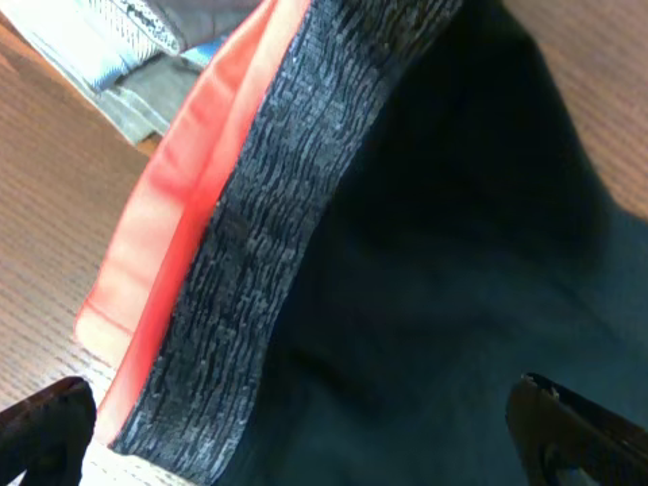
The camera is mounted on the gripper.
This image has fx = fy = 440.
### how far left or right do the fingers have to go to be in line with the black garment at (483, 276)
right: 8.0 cm

### How far in front of the end effector tip, along its axis, is the black garment at (483, 276)?
9.6 cm

